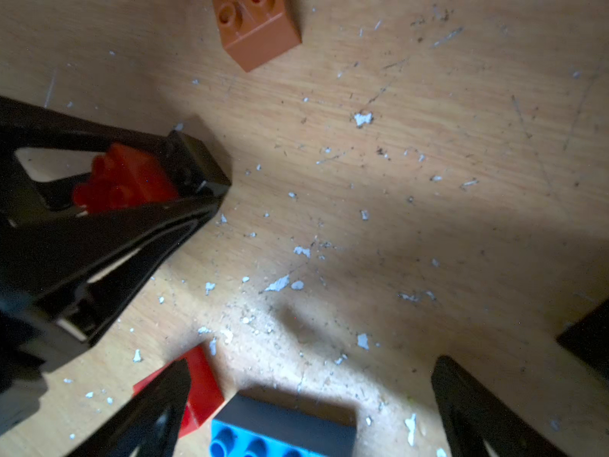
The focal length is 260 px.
Q: Robot, how far up or down in your own frame do you need to shift to line up with the light blue brick located at <282, 431>? Roughly is fine.
A: Shift 36mm down to line up.
Q: how far ahead of the gripper tips is the small red brick located at <203, 387> along its axis
Roughly is fine.
A: Roughly 19mm ahead of the tips.
Q: To point the jaws dead-on at the small red brick located at <203, 387>, how much should they move horizontally and vertically in the gripper frame? Roughly is fine.
A: Correction is 52mm left and 39mm down.
Q: Is the light blue brick located at <282, 431> left or right of the robot hand?
A: Confirmed: left.
